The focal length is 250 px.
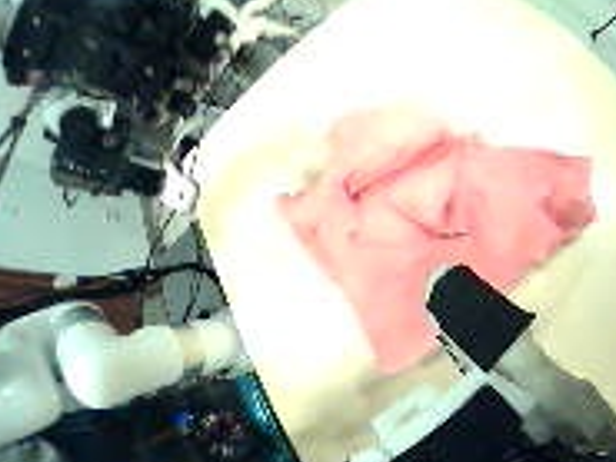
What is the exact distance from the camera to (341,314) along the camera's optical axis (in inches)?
13.40

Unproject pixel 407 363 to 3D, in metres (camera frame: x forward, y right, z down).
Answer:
(0.218, 0.097, 0.127)

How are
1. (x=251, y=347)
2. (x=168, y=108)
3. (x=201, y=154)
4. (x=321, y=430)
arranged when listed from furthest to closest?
(x=201, y=154), (x=251, y=347), (x=321, y=430), (x=168, y=108)

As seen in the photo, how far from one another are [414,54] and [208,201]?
0.474 metres

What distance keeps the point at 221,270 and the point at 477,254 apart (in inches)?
16.01

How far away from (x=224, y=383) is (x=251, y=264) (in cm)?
28.6

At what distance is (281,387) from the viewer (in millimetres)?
364

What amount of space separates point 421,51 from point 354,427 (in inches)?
22.45

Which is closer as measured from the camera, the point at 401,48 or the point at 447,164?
the point at 447,164

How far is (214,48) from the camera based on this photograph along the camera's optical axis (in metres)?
0.154

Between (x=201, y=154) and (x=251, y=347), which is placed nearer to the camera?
(x=251, y=347)

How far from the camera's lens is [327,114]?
38.9cm

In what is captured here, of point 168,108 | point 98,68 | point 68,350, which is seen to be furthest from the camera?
point 68,350

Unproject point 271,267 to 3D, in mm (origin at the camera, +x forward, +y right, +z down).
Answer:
(404, -59, 60)

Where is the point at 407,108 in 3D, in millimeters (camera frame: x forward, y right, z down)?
(328, 148, -175)

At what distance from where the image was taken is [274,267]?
401mm

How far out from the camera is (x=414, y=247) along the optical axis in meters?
0.231

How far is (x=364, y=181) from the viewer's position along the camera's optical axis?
0.861 ft

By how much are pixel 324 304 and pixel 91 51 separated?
37.1 centimetres

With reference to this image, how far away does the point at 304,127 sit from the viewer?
1.339 feet

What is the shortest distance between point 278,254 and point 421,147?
0.849ft

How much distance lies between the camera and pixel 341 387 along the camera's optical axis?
0.322 meters
